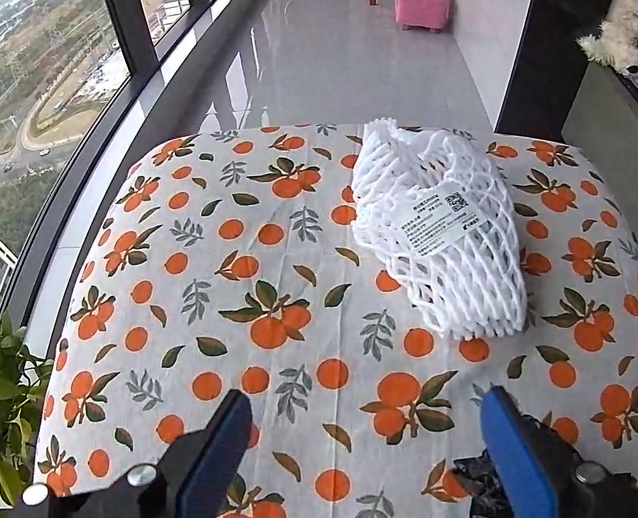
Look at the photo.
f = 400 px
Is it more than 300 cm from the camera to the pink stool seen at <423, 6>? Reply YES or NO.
NO.
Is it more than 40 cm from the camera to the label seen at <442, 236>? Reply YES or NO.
NO.
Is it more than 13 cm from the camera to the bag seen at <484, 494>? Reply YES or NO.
YES.
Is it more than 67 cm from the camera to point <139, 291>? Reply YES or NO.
NO.
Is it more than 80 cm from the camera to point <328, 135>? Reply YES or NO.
NO.
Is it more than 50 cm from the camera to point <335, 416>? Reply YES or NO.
NO.
